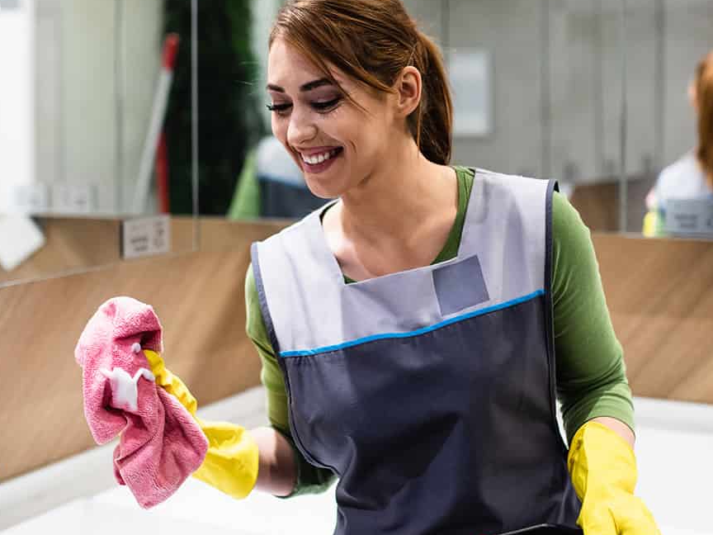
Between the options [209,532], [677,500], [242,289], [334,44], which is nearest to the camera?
[334,44]

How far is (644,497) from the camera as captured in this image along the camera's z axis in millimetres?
1582

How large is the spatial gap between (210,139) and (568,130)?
64 centimetres

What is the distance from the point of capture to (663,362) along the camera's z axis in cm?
170

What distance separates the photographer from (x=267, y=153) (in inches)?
80.8

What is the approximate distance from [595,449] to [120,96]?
109 cm

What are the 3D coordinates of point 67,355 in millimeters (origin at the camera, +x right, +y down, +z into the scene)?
(-401, 122, 1510)

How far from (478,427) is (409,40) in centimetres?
37

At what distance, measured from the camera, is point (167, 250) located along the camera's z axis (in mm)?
1747

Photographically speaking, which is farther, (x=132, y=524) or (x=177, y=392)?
(x=132, y=524)

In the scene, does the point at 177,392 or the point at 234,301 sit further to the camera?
the point at 234,301

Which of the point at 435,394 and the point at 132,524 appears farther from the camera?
the point at 132,524

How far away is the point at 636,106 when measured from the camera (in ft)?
5.59

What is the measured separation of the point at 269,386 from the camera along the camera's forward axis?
3.76 ft

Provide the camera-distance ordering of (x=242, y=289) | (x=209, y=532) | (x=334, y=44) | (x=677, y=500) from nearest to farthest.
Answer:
(x=334, y=44) → (x=209, y=532) → (x=677, y=500) → (x=242, y=289)

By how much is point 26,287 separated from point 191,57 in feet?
2.05

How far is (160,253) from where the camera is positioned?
173 cm

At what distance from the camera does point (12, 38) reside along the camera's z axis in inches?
63.3

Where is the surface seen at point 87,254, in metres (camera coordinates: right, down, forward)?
(-0.39, -0.02, 1.60)

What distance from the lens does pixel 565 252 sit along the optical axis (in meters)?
1.03

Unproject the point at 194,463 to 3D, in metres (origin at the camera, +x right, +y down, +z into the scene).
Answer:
(-0.15, 0.18, 1.00)

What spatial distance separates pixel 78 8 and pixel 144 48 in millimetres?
136

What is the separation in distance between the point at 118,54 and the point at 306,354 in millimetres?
914
